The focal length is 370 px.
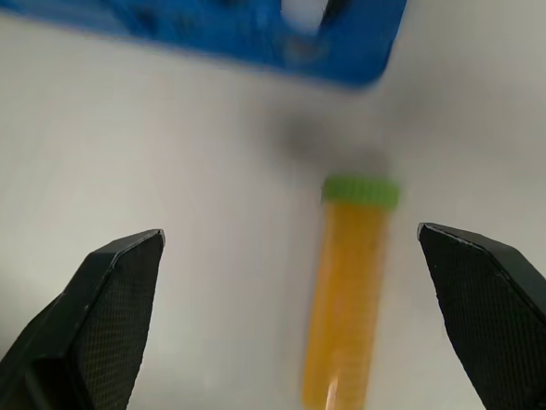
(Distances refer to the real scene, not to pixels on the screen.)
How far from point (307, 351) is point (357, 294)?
0.04 metres

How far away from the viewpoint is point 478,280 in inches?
3.02

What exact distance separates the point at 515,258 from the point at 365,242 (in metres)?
0.10

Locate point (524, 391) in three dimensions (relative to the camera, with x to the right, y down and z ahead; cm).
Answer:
(4.3, 3.2, 6.4)

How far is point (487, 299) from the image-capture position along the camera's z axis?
0.07m

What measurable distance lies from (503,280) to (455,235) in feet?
0.06

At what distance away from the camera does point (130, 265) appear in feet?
0.25

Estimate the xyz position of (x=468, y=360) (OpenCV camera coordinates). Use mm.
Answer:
(42, 33, 80)

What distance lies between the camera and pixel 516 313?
66 mm

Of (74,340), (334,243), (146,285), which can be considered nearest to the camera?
(74,340)

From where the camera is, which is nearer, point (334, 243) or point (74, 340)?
point (74, 340)

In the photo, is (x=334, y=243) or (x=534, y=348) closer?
(x=534, y=348)

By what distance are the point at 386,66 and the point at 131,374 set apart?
0.519 ft

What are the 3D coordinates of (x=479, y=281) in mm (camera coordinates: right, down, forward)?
(42, 16, 76)

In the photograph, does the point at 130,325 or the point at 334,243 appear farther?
the point at 334,243

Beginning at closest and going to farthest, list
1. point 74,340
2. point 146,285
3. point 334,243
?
point 74,340, point 146,285, point 334,243

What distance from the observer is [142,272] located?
85 millimetres

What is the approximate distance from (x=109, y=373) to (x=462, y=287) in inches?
2.92

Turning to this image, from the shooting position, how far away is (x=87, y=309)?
60mm

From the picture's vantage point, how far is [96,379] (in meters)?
0.06

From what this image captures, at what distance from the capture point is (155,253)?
95 millimetres

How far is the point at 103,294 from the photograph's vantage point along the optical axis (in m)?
0.06

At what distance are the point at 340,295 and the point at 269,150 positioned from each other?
83 millimetres
